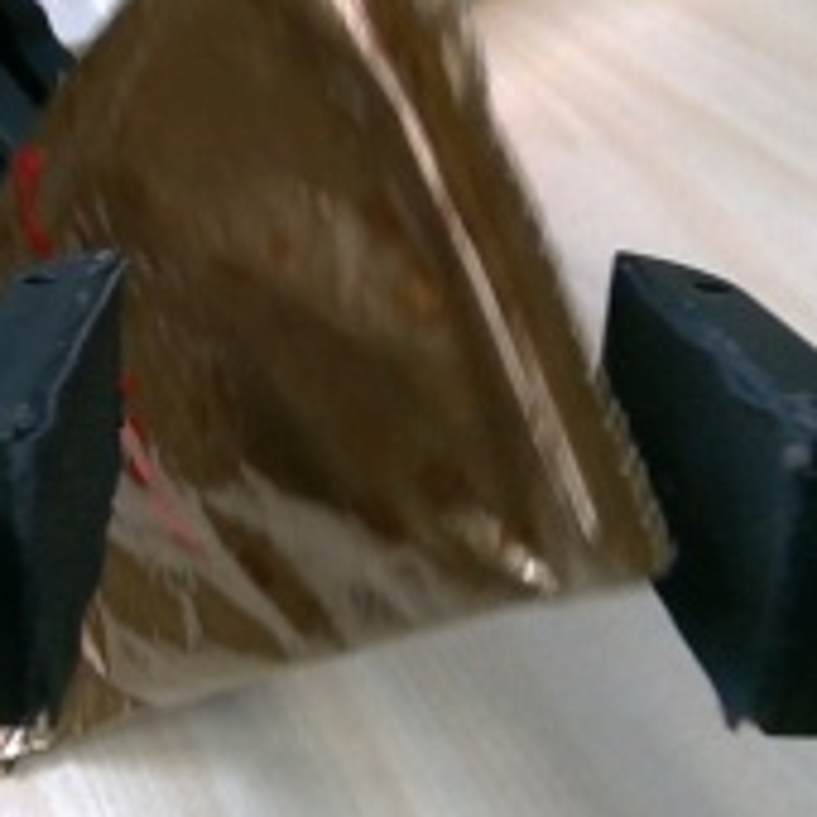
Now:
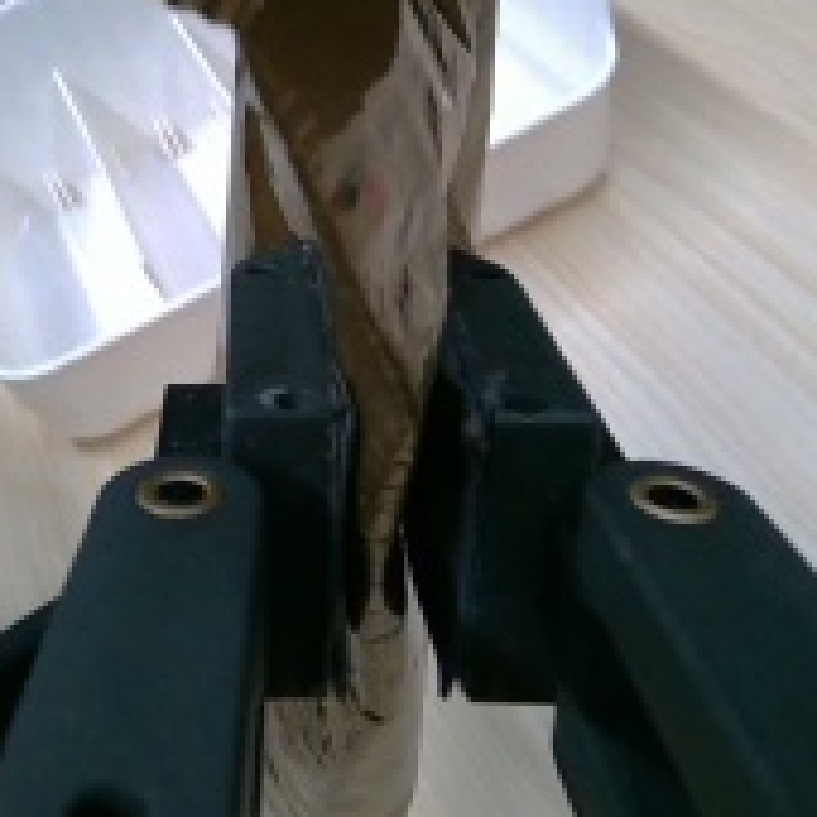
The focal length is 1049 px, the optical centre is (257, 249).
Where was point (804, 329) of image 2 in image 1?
out of view
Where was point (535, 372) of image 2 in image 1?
on the gripper
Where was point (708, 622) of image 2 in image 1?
on the gripper
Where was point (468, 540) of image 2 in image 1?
on the gripper
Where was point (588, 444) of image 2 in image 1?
on the gripper
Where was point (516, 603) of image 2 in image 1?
on the gripper
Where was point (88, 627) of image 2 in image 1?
on the gripper
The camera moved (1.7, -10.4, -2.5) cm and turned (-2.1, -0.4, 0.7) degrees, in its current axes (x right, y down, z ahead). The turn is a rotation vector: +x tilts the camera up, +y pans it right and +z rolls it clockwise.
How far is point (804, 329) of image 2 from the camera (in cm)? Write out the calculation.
Same point in image 1: out of view, so can't triangulate
Estimated depth ≈ 30.1 cm
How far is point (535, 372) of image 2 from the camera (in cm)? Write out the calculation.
Same point in image 1: it moves with the camera, so can't triangulate
Estimated depth ≈ 8.0 cm
